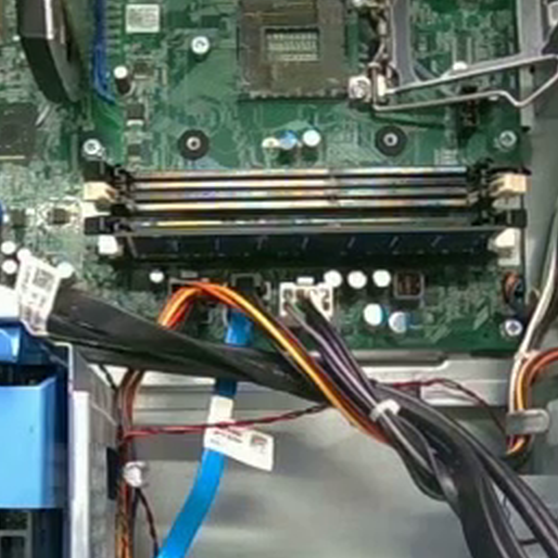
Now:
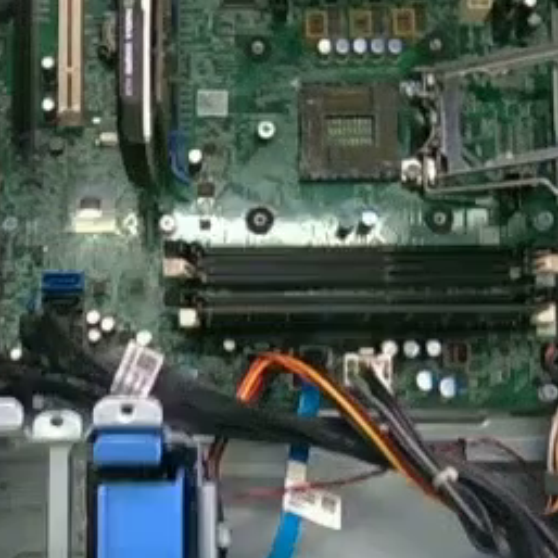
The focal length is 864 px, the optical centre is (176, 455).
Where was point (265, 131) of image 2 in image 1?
[200, 47]
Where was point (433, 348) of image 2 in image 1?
[381, 278]
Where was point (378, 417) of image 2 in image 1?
[311, 345]
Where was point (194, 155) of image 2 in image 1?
[119, 71]
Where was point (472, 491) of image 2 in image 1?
[414, 425]
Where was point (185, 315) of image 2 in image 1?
[105, 243]
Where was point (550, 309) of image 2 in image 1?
[510, 234]
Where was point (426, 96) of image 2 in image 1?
[375, 6]
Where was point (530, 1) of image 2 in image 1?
out of view
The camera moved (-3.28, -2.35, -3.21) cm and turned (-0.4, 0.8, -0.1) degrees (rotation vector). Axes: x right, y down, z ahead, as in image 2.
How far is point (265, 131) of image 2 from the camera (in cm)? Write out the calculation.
Match in image 1: (200, 47)
Lens distortion: small
With the camera's turn undone = (200, 47) rotated by (0.4, -0.8, 0.1) degrees = (189, 40)
Disparity in y = 40 − 131 = -91 px
Pixels from centre = 40 − 455 = -415 px
Depth = (focal length × move down − pixels from centre × move ahead) ÷ disparity = (864 × (-2.35) − (-415) × (-3.21)) ÷ (-91) = (-2030.4 − 1332.15) ÷ (-91) = -3362.55 ÷ (-91) = 37.0 cm
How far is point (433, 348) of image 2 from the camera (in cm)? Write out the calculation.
Match in image 1: (381, 278)
Lens distortion: small
With the camera's turn undone = (381, 278) rotated by (0.4, -0.8, 0.1) degrees = (369, 273)
Disparity in y = 273 − 348 = -75 px
Pixels from centre = 273 − 455 = -182 px
Depth = (focal length × move down − pixels from centre × move ahead) ÷ disparity = (864 × (-2.35) − (-182) × (-3.21)) ÷ (-75) = (-2030.4 − 584.22) ÷ (-75) = -2614.62 ÷ (-75) = 34.9 cm
